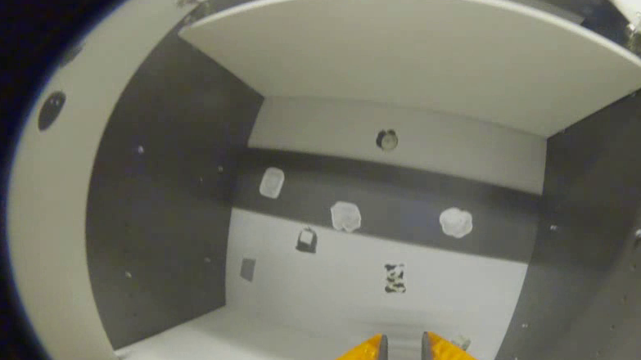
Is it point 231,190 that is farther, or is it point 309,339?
point 231,190

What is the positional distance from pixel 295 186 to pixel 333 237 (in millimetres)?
110

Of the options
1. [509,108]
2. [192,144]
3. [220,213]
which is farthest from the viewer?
[220,213]

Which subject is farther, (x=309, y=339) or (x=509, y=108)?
(x=309, y=339)

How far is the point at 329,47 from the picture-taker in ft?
0.894

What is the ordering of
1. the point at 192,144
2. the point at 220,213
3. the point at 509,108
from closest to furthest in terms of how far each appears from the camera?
the point at 509,108 → the point at 192,144 → the point at 220,213

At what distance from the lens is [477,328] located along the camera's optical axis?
28.5 cm

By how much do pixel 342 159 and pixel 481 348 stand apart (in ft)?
1.359

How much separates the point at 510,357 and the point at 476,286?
0.473ft

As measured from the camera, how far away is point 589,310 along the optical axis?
0.377ft

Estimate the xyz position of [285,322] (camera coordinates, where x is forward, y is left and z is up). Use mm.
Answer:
(390, 78, -267)

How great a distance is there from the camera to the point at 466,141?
0.351 metres

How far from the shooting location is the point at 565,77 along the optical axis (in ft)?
0.523

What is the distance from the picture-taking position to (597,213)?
0.151 metres

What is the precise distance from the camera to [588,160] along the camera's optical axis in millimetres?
183

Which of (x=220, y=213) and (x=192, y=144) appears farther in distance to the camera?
(x=220, y=213)

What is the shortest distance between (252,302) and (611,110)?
61.0 cm

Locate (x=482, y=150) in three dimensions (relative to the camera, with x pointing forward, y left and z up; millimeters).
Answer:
(339, -236, 59)

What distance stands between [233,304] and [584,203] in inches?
22.64

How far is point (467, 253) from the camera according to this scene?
1.039 feet

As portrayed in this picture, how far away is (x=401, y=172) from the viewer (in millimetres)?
372

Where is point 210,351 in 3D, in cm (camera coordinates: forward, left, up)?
(27.6, 18.0, -24.8)

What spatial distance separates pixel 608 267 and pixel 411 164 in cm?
30.1
